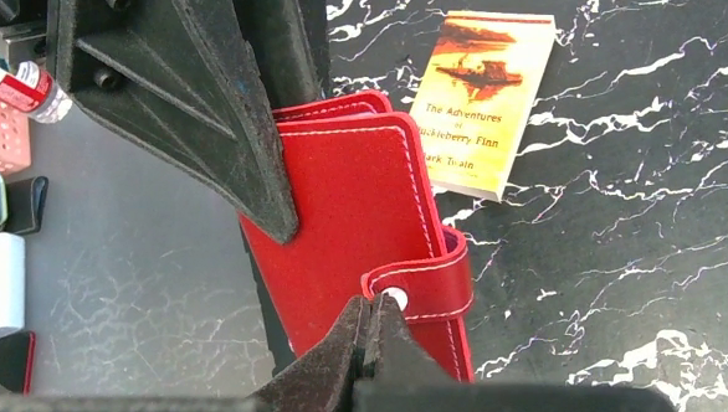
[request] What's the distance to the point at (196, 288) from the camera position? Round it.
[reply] 57 centimeters.
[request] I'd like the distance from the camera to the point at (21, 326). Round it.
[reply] 66 centimeters.
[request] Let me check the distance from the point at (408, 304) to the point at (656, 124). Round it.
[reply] 38 centimeters.
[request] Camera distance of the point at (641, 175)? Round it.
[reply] 43 centimeters.
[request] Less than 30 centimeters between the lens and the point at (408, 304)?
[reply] Yes.
